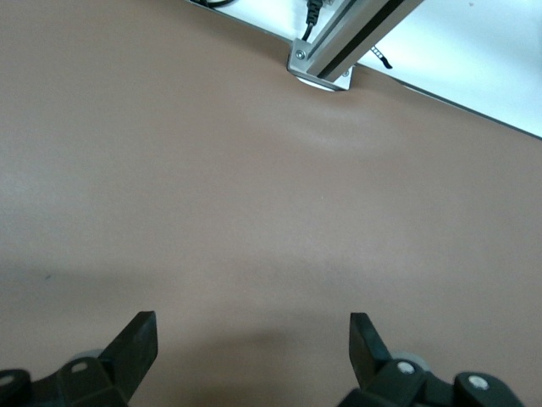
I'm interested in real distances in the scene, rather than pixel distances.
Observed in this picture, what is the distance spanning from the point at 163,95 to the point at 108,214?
5.28 inches

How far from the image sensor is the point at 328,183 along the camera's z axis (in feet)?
1.29

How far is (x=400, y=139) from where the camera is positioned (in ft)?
1.41

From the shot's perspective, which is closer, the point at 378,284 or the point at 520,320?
the point at 378,284

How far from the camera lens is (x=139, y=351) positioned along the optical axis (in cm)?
13.1

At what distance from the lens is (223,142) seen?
35.8 centimetres

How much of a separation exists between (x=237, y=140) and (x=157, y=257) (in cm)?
15.0

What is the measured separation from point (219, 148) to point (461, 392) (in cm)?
30.8

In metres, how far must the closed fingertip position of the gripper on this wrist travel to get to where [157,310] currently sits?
0.20

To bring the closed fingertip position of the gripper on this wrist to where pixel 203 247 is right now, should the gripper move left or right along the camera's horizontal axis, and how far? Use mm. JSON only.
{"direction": "left", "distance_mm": 63}

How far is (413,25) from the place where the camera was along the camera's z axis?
447 mm

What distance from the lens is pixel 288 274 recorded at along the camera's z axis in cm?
36.8

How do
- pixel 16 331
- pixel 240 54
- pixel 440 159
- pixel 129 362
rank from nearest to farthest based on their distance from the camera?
pixel 129 362 → pixel 16 331 → pixel 240 54 → pixel 440 159

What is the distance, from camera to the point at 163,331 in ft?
1.06

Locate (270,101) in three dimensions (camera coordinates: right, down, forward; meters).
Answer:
(-0.004, -0.122, 0.378)

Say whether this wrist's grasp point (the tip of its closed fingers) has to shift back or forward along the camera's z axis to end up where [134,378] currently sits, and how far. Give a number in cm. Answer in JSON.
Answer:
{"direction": "back", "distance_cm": 3.7}

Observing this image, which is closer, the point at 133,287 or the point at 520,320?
the point at 133,287

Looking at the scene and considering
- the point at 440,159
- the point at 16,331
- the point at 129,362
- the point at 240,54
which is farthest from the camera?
the point at 440,159

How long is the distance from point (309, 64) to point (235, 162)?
145 millimetres

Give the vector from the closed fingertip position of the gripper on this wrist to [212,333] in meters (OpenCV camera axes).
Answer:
(-0.053, 0.068, 0.174)

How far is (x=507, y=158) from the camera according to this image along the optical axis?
48.6 centimetres

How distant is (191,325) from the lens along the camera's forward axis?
13.10 inches

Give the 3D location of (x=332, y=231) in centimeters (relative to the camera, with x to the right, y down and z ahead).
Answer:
(6.9, 2.9, 38.9)

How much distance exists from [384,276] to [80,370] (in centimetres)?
36.4

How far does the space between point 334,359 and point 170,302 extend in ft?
0.64

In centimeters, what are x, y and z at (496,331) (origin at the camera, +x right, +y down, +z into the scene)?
(31.1, 17.4, 45.3)

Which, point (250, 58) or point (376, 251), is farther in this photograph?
point (376, 251)
